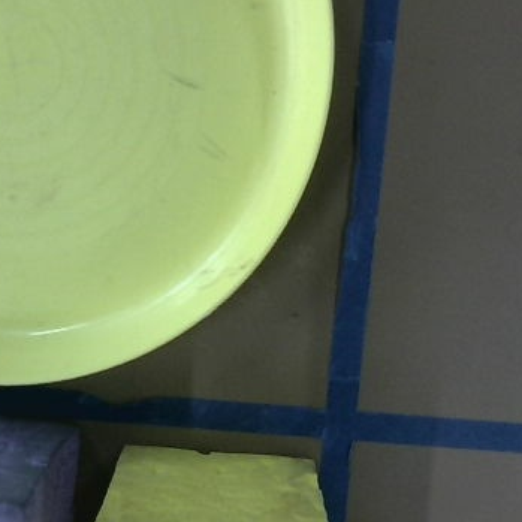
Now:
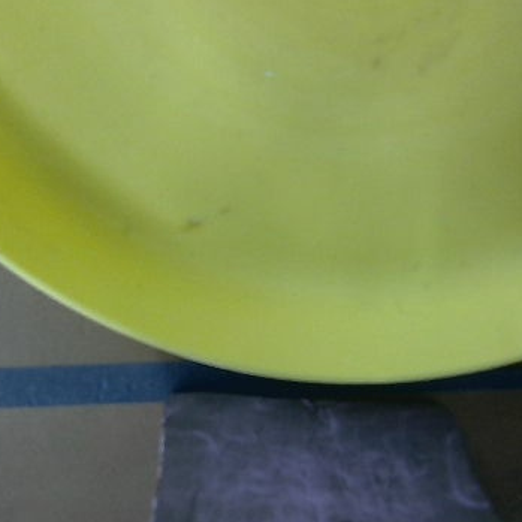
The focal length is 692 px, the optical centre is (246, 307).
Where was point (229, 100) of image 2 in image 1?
out of view
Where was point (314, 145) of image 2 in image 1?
out of view
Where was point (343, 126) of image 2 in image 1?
out of view
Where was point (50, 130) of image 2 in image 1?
out of view
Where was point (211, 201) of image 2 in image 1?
out of view
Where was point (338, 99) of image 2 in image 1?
out of view
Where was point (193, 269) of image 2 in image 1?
out of view
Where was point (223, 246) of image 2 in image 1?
out of view
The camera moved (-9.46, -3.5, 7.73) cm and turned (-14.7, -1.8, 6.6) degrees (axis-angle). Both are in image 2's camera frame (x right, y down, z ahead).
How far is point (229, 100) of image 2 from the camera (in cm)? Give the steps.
Match in image 1: out of view, so can't triangulate
Estimated depth: about 12.5 cm
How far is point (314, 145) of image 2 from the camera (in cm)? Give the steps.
Match in image 1: out of view, so can't triangulate
Estimated depth: about 12.8 cm
